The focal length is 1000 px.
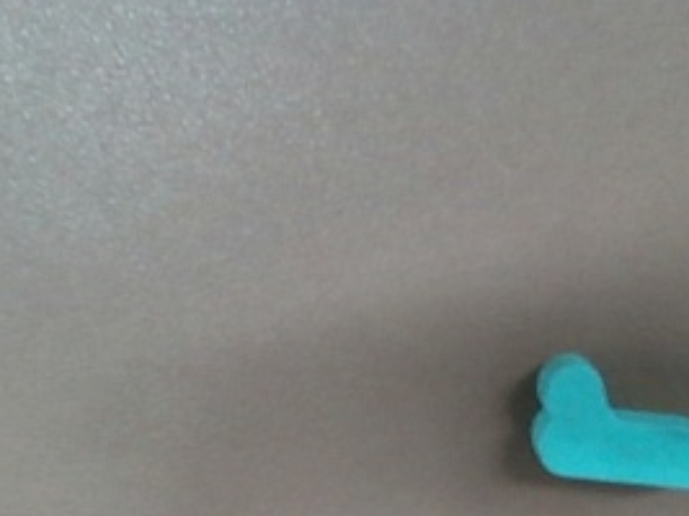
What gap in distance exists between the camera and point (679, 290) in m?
0.14

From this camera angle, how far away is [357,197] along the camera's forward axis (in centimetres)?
14.5

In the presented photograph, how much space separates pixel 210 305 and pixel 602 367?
58mm

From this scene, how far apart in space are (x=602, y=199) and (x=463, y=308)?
0.03 m

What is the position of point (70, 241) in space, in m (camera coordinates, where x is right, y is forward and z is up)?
(-0.040, 0.150, 0.002)

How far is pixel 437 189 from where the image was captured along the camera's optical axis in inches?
5.65

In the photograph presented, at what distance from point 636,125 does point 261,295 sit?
5.8cm

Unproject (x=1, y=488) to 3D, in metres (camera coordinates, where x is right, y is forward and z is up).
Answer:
(-0.052, 0.153, -0.035)

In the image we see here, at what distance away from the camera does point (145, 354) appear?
0.490 feet

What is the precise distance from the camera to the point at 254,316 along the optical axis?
147 mm

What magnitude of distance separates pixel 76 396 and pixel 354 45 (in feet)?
0.21

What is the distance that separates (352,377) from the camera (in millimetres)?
146

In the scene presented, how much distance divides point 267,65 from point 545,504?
2.95 inches

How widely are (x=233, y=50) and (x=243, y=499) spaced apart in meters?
0.07

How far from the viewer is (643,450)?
0.13 m

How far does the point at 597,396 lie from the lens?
13.5cm

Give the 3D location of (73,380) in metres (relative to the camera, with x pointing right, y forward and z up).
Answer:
(-0.040, 0.151, -0.019)

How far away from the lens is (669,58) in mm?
139
